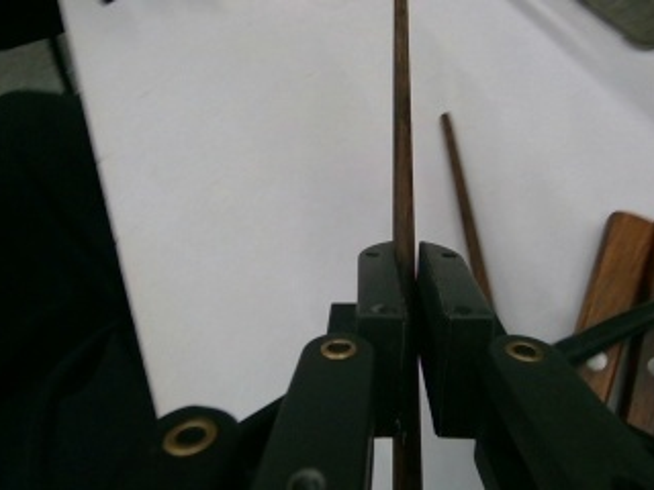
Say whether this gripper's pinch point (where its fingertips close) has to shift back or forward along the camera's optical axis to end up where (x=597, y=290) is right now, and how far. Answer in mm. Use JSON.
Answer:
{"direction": "forward", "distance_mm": 33}

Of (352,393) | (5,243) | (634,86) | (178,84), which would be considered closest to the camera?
(352,393)

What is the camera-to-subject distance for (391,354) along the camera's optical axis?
7.4 centimetres

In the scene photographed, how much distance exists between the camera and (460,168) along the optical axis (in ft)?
0.618

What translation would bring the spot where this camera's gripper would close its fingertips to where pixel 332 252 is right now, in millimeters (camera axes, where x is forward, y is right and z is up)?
(66, -15, 4)

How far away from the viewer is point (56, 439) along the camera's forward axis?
222mm

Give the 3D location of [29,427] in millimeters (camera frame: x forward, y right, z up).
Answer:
(225, -143, -88)

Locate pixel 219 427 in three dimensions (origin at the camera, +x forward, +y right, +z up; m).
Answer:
(0.057, -0.013, -0.023)

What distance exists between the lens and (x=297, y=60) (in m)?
0.241

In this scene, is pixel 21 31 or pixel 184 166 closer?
pixel 184 166

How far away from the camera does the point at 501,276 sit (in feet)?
0.530

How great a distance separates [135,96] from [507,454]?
247mm

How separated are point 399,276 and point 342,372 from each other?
0.114 ft

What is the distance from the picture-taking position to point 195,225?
194 millimetres

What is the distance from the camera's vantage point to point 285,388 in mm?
153

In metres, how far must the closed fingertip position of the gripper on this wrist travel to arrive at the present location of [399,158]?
0.033

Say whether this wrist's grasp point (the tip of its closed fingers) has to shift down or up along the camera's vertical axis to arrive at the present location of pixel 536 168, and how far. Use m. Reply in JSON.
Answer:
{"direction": "up", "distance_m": 0.039}

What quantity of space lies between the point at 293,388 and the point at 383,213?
13.0 centimetres

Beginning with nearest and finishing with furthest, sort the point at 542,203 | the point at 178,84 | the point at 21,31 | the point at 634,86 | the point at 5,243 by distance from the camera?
the point at 542,203 → the point at 634,86 → the point at 178,84 → the point at 5,243 → the point at 21,31

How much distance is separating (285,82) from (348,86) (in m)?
0.034

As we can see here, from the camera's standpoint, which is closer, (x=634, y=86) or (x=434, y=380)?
(x=434, y=380)

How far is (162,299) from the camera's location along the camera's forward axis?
17.7 centimetres

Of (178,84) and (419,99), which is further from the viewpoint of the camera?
(178,84)

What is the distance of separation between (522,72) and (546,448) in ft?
0.690

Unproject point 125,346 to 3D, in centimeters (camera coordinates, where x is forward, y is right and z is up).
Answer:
(27.0, -11.7, -5.9)

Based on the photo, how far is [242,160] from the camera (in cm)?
20.9

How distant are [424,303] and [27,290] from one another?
0.273m
